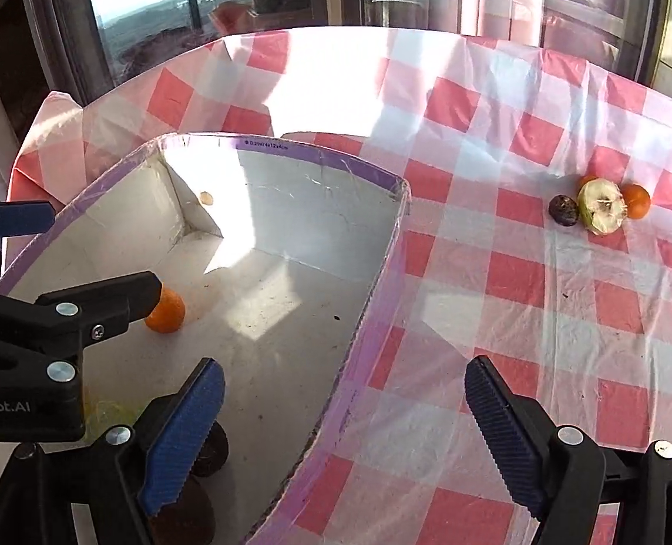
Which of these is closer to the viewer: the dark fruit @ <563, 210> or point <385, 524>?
Point <385, 524>
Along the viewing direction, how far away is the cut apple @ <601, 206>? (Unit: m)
About 0.319 m
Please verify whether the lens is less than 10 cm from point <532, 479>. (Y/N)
Y
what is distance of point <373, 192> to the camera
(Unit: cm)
About 23.7 cm
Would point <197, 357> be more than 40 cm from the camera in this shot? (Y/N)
N
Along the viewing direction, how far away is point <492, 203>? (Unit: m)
About 0.378 m
